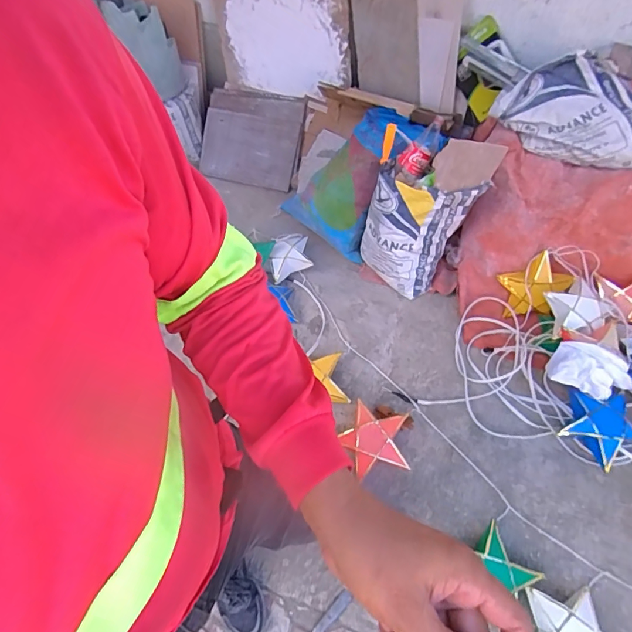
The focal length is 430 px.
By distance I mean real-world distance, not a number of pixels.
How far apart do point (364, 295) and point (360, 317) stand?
111 mm

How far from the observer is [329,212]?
69.25 inches

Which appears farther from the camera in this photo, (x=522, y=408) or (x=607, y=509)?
(x=522, y=408)

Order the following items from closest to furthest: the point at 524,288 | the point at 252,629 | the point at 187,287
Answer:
1. the point at 187,287
2. the point at 252,629
3. the point at 524,288

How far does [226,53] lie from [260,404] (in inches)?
84.36

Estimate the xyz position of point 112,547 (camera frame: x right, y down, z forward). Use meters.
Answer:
(-0.108, 0.124, 0.233)

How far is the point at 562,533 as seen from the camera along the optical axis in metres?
1.253

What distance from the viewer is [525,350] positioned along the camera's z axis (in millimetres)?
1540

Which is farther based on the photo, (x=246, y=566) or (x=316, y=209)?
(x=316, y=209)

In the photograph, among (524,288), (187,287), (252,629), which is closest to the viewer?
(187,287)

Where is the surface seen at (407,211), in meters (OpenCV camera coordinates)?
(0.309, -0.355, 1.466)

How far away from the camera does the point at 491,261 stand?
1667mm

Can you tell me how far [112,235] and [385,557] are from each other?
23.0 cm

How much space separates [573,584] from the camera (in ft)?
3.835

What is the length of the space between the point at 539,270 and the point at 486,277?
184mm

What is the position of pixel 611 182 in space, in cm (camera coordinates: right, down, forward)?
(100.6, -45.6, 146.7)

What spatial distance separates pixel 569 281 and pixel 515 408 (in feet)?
1.675

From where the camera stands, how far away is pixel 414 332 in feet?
5.465

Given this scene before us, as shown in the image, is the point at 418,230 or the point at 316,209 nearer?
the point at 418,230

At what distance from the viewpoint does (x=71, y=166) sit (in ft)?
0.585

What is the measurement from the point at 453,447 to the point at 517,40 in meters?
1.689

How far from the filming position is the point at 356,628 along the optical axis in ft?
3.792

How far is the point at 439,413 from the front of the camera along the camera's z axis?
1.465 metres
